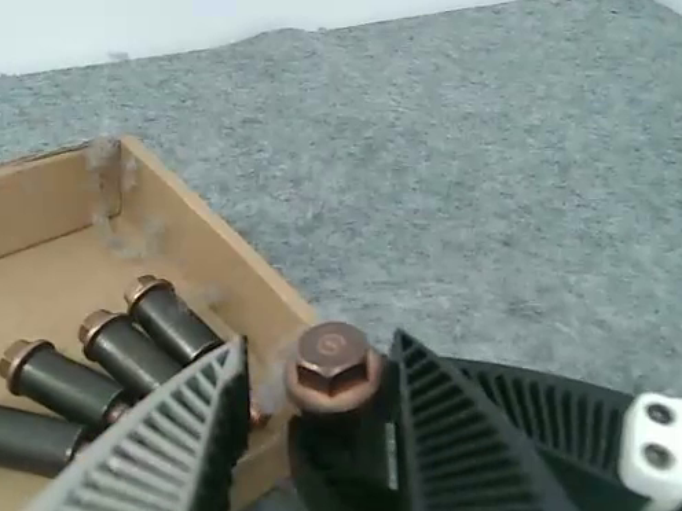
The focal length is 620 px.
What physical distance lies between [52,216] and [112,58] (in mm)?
213

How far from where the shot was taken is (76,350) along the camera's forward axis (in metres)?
0.247

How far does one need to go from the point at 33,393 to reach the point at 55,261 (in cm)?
8.1

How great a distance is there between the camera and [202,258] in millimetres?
271

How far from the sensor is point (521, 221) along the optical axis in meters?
0.362

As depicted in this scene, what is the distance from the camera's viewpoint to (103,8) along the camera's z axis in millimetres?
428

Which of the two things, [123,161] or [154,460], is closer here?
[154,460]

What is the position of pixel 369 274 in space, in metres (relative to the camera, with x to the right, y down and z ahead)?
(0.014, 0.009, 0.309)

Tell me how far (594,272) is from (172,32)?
1.122 feet

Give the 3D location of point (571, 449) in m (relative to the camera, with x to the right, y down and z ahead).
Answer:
(0.045, 0.038, 0.121)

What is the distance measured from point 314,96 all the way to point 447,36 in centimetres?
16.9

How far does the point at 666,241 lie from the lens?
366 mm

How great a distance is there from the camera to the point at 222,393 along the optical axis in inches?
4.45

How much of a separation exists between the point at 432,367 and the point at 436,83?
1.309ft

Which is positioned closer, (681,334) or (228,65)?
(681,334)

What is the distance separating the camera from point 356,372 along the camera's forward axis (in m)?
0.122

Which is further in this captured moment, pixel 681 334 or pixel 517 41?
pixel 517 41

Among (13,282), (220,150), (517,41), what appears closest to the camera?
(13,282)

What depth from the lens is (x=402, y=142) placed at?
0.413 m

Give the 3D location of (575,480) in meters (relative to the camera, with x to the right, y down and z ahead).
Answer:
(0.043, 0.042, 0.115)

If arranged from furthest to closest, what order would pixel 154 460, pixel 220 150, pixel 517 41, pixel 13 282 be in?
pixel 517 41 > pixel 220 150 > pixel 13 282 > pixel 154 460

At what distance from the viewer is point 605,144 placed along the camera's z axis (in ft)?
1.454
